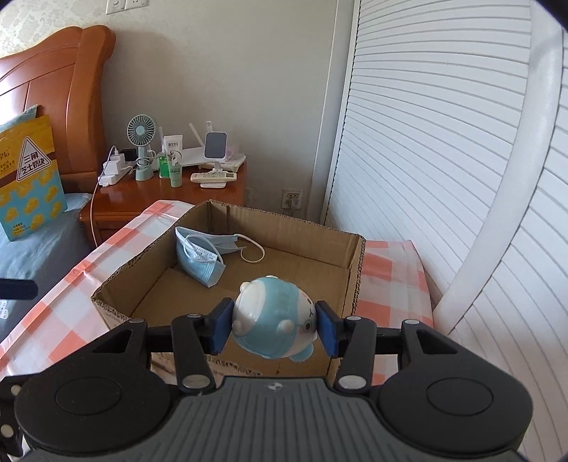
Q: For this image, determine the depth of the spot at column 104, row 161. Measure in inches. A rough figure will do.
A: 30 in
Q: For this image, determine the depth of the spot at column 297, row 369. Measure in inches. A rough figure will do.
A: 10 in
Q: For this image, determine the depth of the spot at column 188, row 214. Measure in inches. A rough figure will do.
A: 15 in
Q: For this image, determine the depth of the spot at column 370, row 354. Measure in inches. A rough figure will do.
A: 3 in
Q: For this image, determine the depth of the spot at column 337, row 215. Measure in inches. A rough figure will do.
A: 37 in
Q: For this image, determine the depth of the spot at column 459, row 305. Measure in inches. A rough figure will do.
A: 12 in
